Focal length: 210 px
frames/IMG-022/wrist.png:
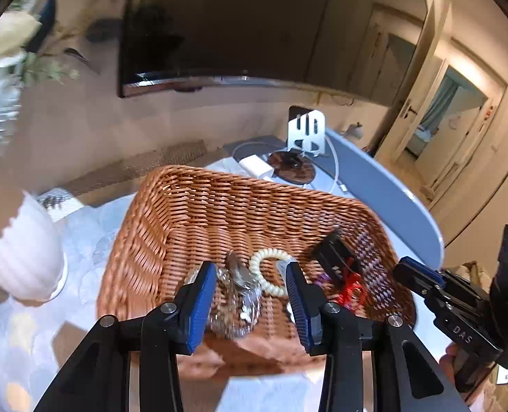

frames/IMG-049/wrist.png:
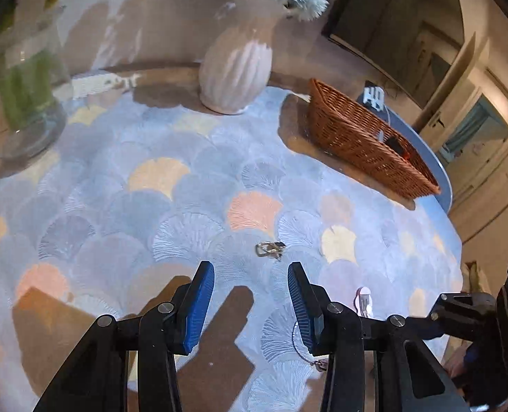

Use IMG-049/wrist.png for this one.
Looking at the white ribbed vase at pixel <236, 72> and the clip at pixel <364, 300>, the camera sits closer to the clip.
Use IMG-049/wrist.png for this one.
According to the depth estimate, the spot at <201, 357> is 11 cm from the camera.
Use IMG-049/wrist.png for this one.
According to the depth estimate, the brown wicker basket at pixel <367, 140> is 24 cm from the camera.
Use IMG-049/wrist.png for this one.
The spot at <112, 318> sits 6 cm from the camera.
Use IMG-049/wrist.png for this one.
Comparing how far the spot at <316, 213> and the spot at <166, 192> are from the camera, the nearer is the spot at <166, 192>.
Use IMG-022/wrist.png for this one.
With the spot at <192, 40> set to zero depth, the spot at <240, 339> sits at 3 cm.
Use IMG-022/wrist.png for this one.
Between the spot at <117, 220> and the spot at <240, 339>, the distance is 19 cm.
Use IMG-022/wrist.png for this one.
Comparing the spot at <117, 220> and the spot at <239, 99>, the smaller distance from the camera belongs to the spot at <117, 220>.
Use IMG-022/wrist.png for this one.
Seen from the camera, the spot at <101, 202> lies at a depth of 21 cm.
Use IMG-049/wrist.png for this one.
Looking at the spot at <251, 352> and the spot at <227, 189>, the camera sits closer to the spot at <251, 352>.
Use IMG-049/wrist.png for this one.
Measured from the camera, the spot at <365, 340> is 6 cm away.
